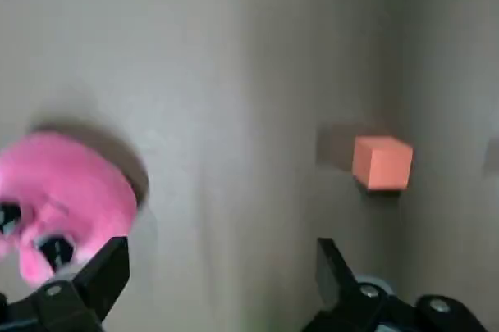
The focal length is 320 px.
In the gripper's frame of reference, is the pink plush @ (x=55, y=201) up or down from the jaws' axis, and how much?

You'd move 0.050m down.

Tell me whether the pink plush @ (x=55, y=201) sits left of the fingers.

yes

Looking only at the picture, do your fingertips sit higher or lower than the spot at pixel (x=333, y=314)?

The fingertips are higher in the picture.

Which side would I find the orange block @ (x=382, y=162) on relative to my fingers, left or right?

Going by the photo, right.

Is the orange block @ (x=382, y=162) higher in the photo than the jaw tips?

Yes.

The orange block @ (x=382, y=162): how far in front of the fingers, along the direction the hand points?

0.304m more.

